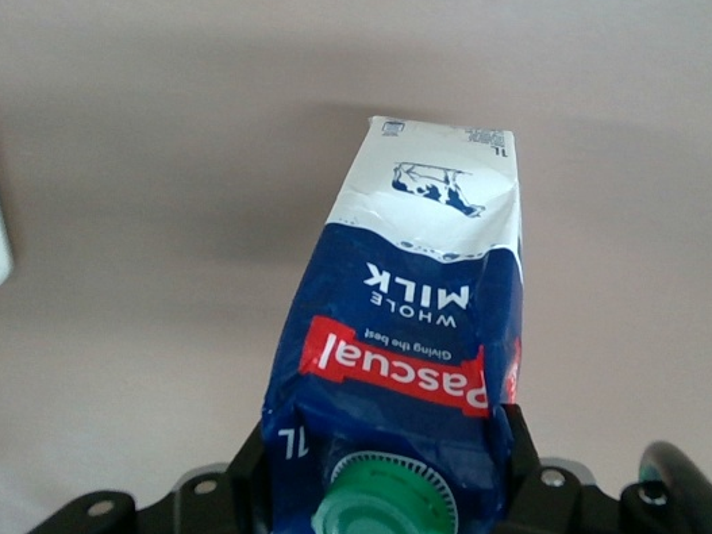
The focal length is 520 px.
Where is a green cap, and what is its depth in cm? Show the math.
Location: (384, 517)
Endpoints: (319, 504), (453, 504)
Apparent size = 453 - 319 = 134 px
True size: about 3.2 cm
Distance from the camera = focal length * true size / apparent size = 520 * 3.2 / 134 = 12.4 cm
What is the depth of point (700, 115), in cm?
41.8
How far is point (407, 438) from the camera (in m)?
0.127
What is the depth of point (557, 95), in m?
0.416
